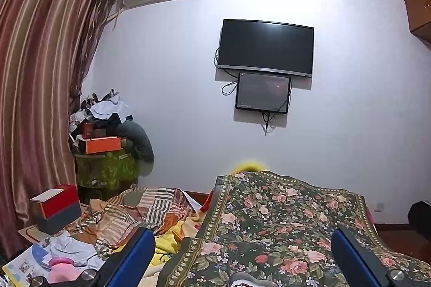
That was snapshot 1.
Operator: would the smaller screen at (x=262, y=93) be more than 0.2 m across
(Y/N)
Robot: Y
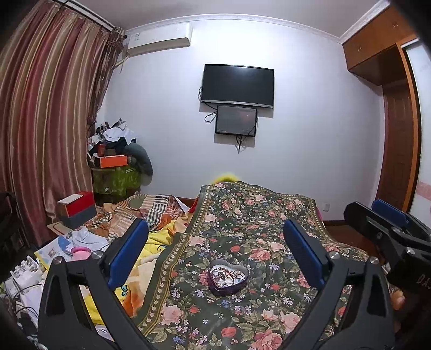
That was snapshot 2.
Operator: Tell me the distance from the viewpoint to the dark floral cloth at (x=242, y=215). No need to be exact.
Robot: The depth is 0.8 m.
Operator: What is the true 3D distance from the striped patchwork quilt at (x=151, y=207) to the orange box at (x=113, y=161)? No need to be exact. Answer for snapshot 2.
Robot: It comes to 0.7 m.
